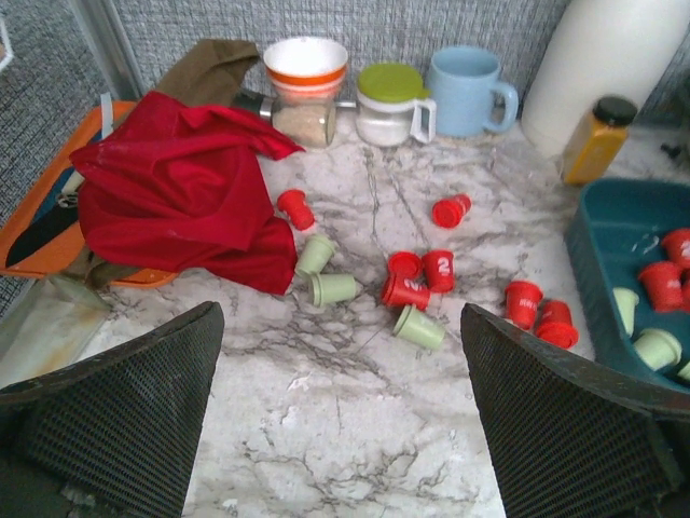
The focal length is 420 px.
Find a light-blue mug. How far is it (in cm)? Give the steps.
Pixel: (469, 91)
Edge pixels: (466, 45), (478, 134)
Apparent size = sqrt((478 - 466)^2 + (134 - 45)^2) = 90 px
Real size: about 12.0 cm
Distance = focal length * real size / apparent size = 420 * 12.0 / 90 = 56.0 cm
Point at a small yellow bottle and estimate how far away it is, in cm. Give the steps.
Pixel: (598, 141)
Edge pixels: (576, 130), (618, 153)
Apparent size = sqrt((618 - 576)^2 + (153 - 130)^2) = 48 px
Real size: about 5.4 cm
Distance = focal length * real size / apparent size = 420 * 5.4 / 48 = 47.2 cm
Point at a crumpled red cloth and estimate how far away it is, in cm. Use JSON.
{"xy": [184, 194], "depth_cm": 45.6}
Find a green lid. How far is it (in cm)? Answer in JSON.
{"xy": [390, 81], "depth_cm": 53.6}
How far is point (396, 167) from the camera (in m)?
0.559
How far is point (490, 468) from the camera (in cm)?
34.6
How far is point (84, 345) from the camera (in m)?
0.403
